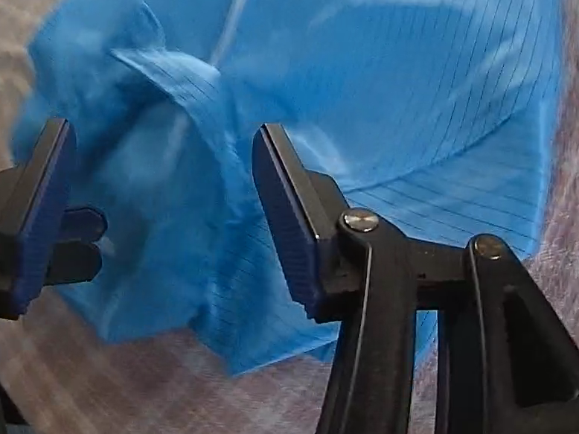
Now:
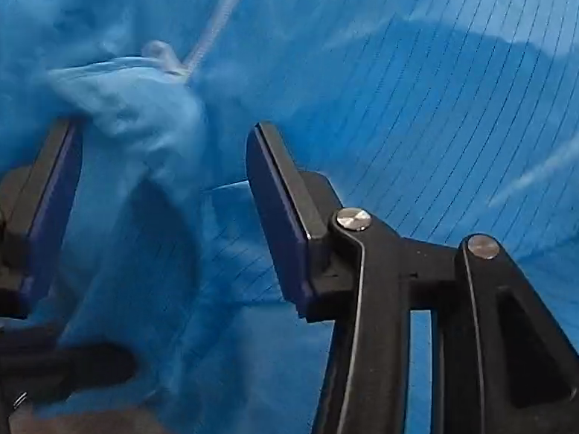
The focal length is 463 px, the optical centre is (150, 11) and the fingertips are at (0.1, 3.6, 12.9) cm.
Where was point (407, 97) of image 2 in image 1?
[364, 59]
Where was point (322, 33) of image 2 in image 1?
[303, 27]
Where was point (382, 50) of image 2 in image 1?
[344, 30]
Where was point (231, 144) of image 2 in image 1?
[244, 112]
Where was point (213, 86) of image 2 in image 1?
[228, 76]
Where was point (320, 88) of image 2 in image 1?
[303, 63]
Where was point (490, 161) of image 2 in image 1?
[424, 88]
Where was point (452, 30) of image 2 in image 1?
[392, 8]
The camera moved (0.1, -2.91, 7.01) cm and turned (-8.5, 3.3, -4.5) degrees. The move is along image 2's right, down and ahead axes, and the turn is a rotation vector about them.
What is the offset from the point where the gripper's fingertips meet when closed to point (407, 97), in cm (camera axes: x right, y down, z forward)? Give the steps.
In image 1: (364, 59)
Lens distortion: large, but it has little effect on this depth
Corrected for the turn = (364, 59) rotated by (8.5, -3.3, 4.5) degrees = (330, 5)
Shift in y = 5 - 97 = -92 px
Pixels from centre = 5 - 11 = -6 px
Depth = (focal length * move down - pixels from centre * move ahead) / shift = (463 * (-2.91) - (-6) * 7.01) / (-92) = (-1347.33 - (-42.06)) / (-92) = -1305.27 / (-92) = 14.2 cm
Right of the camera ≈ 9.0 cm
Down from the camera ≈ 3.0 cm
Offset = (right, down, depth) - fingertips = (9.0, 3.0, 14.2) - (0.1, 3.6, 12.9) = (8.9, -0.6, 1.3) cm
Between the fingers? no
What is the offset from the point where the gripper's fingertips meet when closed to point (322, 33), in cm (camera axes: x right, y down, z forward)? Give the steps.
In image 1: (303, 27)
Lens distortion: small
Corrected for the turn = (303, 27) rotated by (8.5, -3.3, 4.5) degrees = (275, -31)
Shift in y = -31 - 33 = -64 px
Pixels from centre = -31 - 11 = -42 px
Depth = (focal length * move down - pixels from centre * move ahead) / shift = (463 * (-2.91) - (-42) * 7.01) / (-64) = (-1347.33 - (-294.42)) / (-64) = -1052.91 / (-64) = 16.5 cm
Right of the camera ≈ 6.5 cm
Down from the camera ≈ 0.8 cm
Offset = (right, down, depth) - fingertips = (6.5, 0.8, 16.5) - (0.1, 3.6, 12.9) = (6.4, -2.8, 3.6) cm
Between the fingers? no
